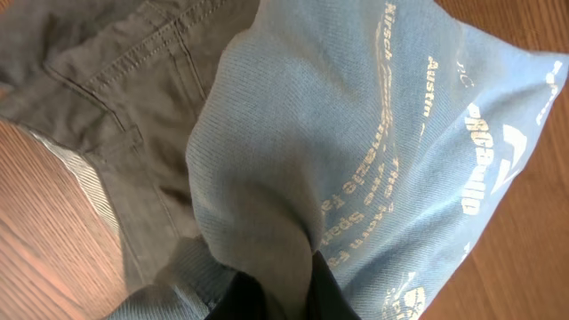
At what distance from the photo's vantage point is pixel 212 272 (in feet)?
0.30

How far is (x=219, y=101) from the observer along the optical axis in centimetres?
8.4

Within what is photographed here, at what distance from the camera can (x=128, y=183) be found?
0.20m

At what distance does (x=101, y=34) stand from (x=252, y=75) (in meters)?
0.13

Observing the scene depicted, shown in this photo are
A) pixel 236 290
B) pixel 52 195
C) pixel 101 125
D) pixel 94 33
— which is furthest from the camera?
pixel 52 195

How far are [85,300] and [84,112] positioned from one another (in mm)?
201

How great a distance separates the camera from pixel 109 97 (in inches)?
7.05

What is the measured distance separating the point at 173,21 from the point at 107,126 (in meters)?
0.08

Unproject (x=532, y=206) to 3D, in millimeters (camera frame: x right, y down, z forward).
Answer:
(268, 50, 310)

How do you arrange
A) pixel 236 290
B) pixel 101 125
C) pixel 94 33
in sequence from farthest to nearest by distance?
1. pixel 101 125
2. pixel 94 33
3. pixel 236 290

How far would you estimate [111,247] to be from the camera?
10.44 inches

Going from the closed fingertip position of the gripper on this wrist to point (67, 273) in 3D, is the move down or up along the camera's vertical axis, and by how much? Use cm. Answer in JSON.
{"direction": "down", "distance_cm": 7.1}

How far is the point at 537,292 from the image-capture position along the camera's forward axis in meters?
0.34

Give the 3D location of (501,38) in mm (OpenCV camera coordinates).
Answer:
(201, -114, 265)

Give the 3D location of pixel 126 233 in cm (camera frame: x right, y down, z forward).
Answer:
(-11.9, 5.4, 21.4)

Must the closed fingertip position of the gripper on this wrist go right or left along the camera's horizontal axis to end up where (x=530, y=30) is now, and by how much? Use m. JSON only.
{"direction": "right", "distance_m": 0.229}

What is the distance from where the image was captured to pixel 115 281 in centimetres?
27.3

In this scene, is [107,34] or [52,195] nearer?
[107,34]

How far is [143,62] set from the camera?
175 millimetres

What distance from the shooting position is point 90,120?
0.598 feet

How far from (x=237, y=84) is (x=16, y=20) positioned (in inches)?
5.99

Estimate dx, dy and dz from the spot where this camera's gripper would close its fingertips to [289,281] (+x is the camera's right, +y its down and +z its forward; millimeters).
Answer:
(2, -3, -22)

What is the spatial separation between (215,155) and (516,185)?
343 millimetres

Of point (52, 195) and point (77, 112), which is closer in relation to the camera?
point (77, 112)

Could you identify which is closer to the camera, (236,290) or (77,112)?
(236,290)

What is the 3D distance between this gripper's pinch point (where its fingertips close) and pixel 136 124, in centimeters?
14.8

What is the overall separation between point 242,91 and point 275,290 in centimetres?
5.6
